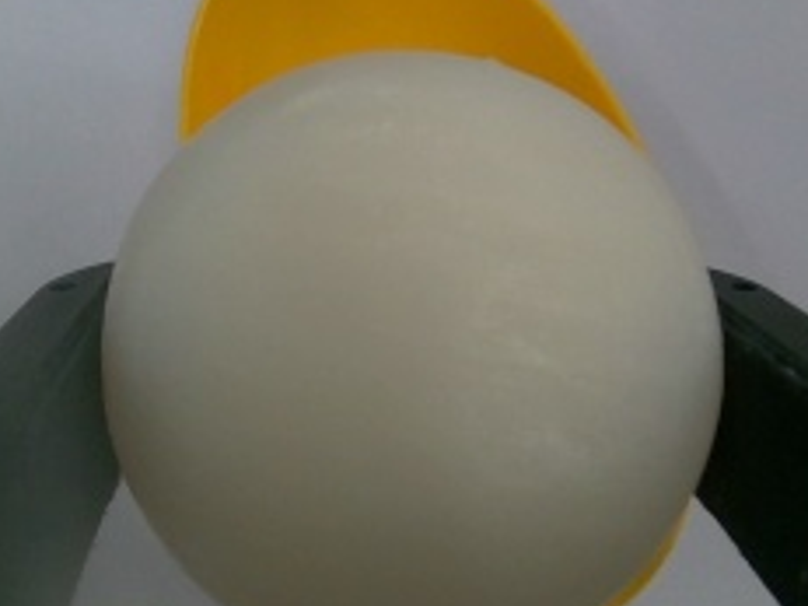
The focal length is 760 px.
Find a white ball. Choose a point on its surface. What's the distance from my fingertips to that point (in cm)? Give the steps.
Where the fingertips would meet: at (387, 306), depth ≈ 11.2 cm
White ball: at (410, 369), depth ≈ 6.8 cm
Forward = object depth − fingertip depth = 6.8 − 11.2 = -4.4 cm
Right of the fingertips ≈ -0.1 cm
Down from the fingertips ≈ 0.3 cm
Distance = √(forward² + right² + down²) = √((-4.4)² + (-0.1)² + 0.3²) = 4.4 cm
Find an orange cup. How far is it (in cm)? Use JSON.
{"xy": [376, 1], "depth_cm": 14.3}
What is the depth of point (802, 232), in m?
0.181
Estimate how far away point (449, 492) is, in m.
0.067
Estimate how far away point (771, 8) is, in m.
0.189
